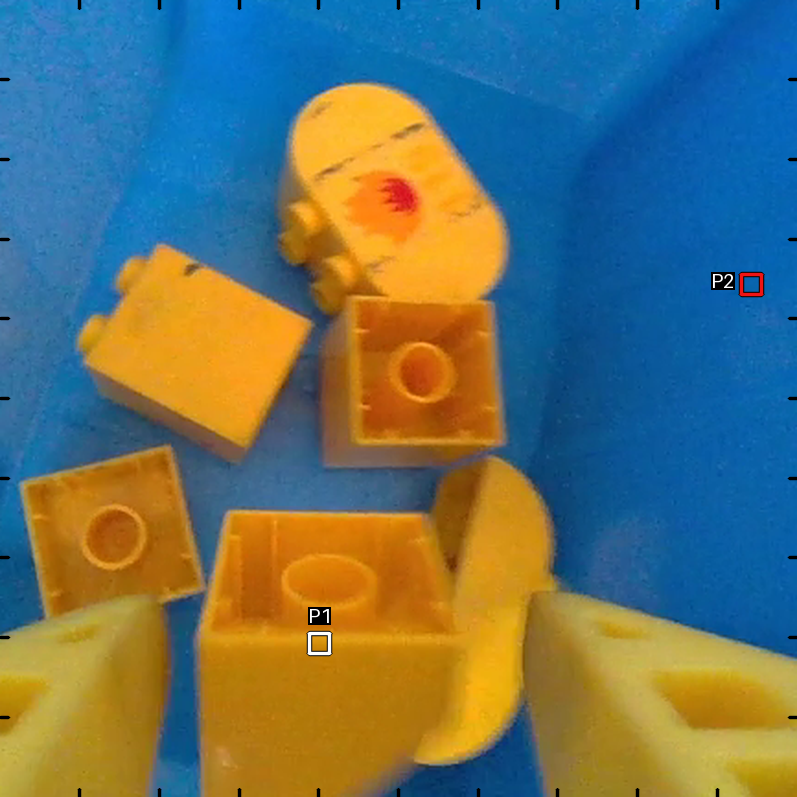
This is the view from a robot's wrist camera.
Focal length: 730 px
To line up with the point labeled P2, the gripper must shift right.
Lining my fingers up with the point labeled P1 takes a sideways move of 3 millimeters left.
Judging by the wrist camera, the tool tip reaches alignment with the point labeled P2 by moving up.
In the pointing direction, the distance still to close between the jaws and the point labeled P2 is 53 millimeters.
